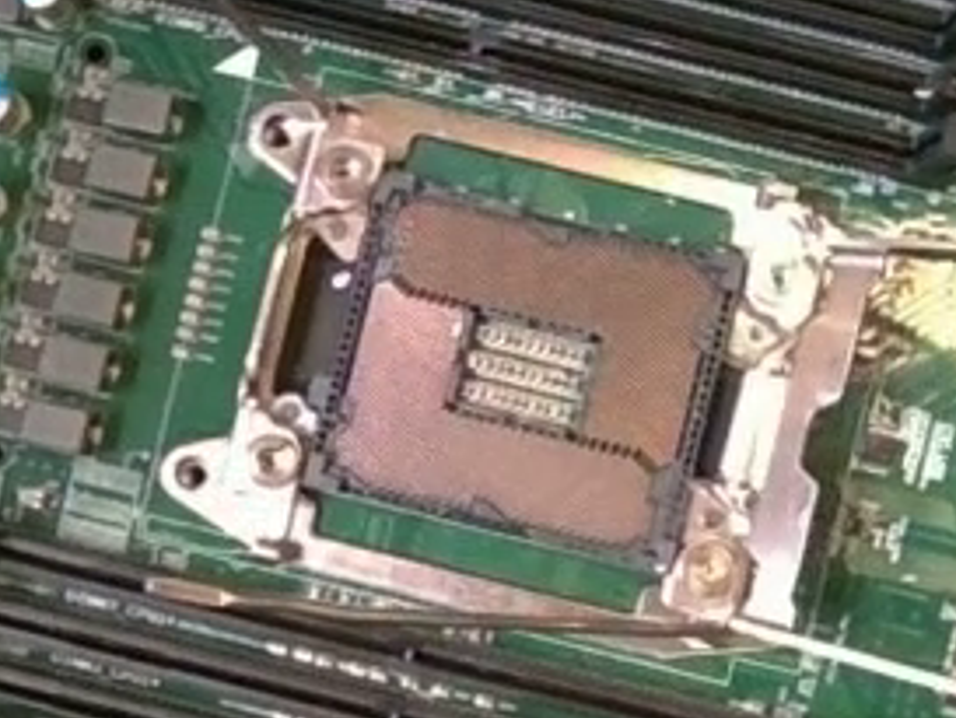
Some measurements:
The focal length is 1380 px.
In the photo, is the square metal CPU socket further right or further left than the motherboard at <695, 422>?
left

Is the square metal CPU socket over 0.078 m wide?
no

